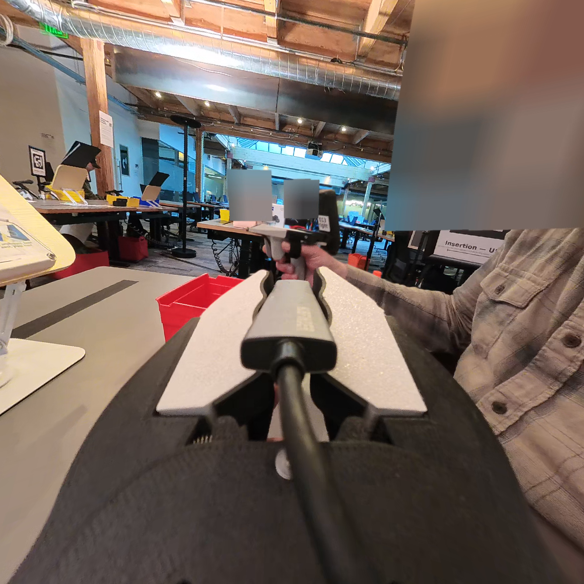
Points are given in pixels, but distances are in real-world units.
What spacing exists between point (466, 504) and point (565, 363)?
0.323 meters

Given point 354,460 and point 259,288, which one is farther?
point 259,288

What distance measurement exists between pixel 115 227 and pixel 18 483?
3663 millimetres

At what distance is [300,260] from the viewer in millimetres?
479

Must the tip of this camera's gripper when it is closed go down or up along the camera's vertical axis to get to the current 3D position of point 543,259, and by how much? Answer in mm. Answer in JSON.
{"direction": "up", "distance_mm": 31}

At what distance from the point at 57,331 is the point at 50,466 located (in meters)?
0.325

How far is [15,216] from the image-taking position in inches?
15.48

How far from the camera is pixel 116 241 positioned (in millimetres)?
3198

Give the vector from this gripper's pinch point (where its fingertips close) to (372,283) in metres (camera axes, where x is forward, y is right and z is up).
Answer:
(0.329, 0.154, 0.006)

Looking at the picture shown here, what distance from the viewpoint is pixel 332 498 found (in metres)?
0.044

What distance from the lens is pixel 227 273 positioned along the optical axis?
285.3 centimetres

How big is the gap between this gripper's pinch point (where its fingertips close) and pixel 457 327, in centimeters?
47.8

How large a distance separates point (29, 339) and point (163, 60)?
500.4 cm

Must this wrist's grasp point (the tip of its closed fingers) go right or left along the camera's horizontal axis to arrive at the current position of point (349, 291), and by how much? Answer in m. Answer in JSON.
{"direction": "right", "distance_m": 0.025}

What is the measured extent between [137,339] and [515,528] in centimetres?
59.1

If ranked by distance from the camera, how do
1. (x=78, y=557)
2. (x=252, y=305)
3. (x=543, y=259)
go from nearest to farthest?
(x=78, y=557) < (x=252, y=305) < (x=543, y=259)

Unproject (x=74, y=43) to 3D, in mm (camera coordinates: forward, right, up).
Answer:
(4203, -3723, 4265)

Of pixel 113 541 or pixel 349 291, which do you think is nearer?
pixel 113 541

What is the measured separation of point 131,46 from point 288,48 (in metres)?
2.028

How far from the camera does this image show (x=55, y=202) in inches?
87.59

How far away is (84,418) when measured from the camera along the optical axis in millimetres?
326

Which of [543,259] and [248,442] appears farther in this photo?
[543,259]

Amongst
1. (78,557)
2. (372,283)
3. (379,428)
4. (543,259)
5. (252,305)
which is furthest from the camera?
(372,283)

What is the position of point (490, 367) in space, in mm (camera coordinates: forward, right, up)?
(331, 268, -102)

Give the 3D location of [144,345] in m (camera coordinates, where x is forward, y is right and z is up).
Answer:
(0.492, -0.296, -0.107)

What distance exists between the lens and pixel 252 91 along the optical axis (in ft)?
12.462

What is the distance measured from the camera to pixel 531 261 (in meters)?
0.326
